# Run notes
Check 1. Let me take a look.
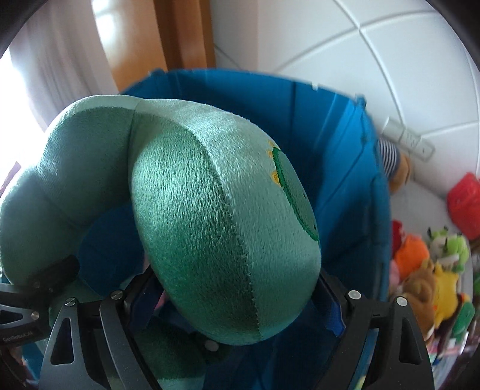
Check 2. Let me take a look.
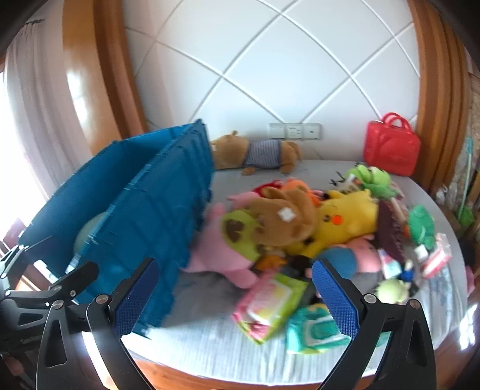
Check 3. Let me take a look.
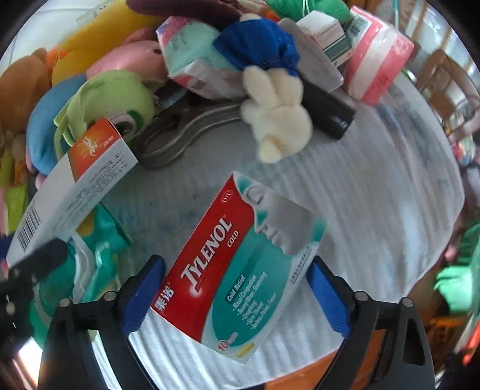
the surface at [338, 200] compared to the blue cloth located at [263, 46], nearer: The blue cloth located at [263, 46].
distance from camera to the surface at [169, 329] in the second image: 348 mm.
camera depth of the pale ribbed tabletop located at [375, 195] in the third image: 129 mm.
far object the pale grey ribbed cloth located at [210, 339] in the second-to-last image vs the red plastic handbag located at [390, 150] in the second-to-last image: The red plastic handbag.
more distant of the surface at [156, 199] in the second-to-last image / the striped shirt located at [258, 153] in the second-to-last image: The striped shirt located at [258, 153] in the second-to-last image.
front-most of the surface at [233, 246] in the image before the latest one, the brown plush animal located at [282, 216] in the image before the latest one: The brown plush animal located at [282, 216] in the image before the latest one.
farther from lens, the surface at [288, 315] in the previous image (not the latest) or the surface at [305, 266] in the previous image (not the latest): The surface at [305, 266] in the previous image (not the latest).
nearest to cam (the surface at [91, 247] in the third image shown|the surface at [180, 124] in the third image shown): The surface at [91, 247] in the third image shown.
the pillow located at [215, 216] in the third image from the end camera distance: 63 mm.
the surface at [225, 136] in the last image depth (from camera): 146 mm.
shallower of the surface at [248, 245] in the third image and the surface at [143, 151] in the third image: The surface at [248, 245] in the third image.
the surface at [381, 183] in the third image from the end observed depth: 117 mm.
